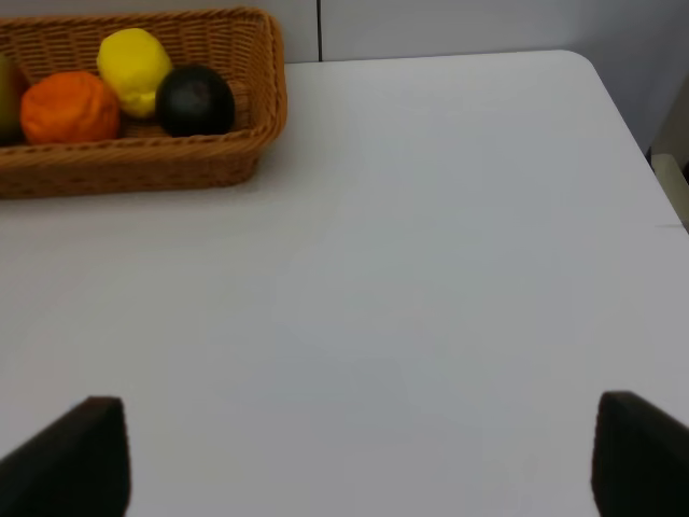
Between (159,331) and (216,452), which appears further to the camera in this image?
(159,331)

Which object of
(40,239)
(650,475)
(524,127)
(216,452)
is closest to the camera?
(650,475)

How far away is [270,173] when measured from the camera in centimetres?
54.4

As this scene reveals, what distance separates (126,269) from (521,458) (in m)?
0.299

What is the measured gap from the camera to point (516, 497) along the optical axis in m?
0.362

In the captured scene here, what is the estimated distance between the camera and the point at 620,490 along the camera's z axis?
10.9 cm

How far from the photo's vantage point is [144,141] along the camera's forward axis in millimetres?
467

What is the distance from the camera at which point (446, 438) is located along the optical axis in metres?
0.384

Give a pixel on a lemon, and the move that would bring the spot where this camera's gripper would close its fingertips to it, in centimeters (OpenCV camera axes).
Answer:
(135, 70), offset (-17.3, -18.6, 40.9)

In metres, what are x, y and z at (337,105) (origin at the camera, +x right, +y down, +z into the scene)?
(-0.006, -0.148, 0.608)

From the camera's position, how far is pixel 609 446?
112mm

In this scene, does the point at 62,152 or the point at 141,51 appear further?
the point at 141,51

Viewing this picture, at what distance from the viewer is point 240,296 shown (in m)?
0.457

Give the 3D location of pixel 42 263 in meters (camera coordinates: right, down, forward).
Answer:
(-0.220, 0.000, 0.479)

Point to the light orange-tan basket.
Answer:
(259, 120)

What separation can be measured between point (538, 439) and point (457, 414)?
0.049 meters

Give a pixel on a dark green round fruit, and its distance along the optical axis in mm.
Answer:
[195, 99], 511 mm

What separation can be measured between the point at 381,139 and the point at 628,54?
301 millimetres

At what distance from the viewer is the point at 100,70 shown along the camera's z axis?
1.776 ft

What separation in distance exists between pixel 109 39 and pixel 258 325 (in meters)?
0.287
